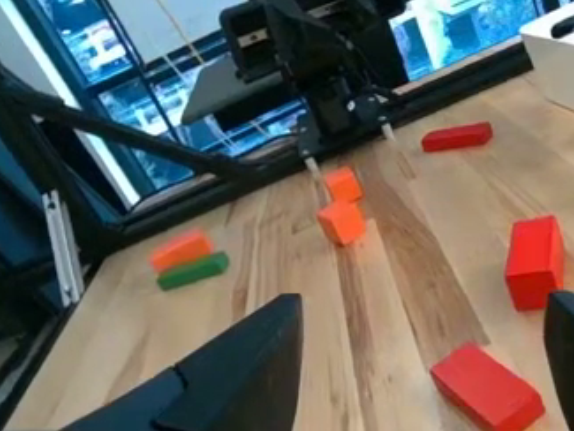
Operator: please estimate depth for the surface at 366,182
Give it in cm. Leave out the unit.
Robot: 63.0
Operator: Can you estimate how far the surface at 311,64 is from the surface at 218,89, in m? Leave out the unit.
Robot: 0.492
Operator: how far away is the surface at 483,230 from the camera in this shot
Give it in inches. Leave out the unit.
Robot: 17.5
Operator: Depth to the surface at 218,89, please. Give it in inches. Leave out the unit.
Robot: 44.5
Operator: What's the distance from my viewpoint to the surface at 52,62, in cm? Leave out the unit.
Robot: 365.6
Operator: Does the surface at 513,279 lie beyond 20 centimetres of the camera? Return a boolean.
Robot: true
